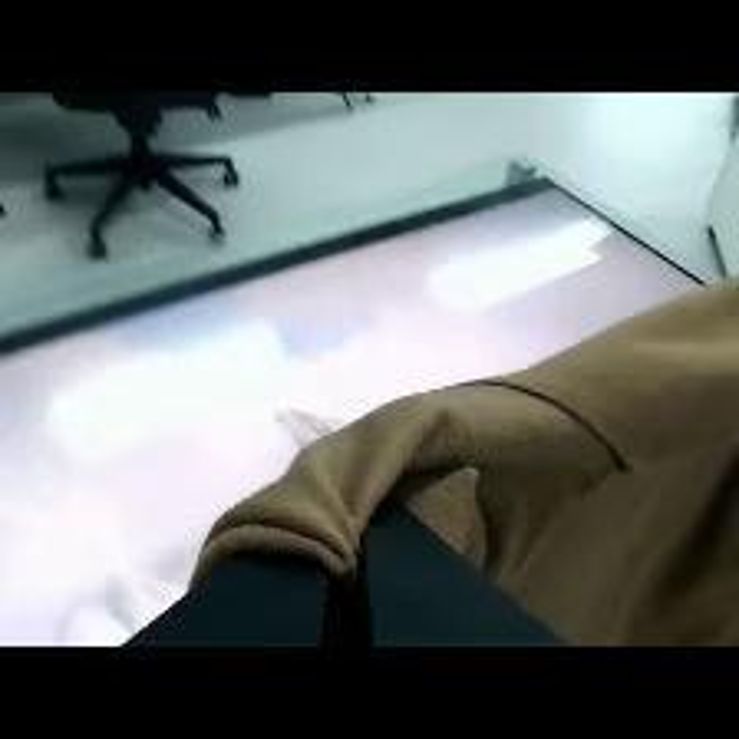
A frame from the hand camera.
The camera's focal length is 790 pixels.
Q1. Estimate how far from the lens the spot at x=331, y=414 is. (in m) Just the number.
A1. 0.988

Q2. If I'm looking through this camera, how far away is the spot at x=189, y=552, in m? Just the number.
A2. 0.827

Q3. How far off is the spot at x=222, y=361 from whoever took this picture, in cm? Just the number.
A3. 104.4

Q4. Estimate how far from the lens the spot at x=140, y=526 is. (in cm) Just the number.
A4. 84.6

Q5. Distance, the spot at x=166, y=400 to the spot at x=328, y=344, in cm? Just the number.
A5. 23.4

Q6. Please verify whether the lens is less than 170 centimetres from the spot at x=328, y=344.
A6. yes

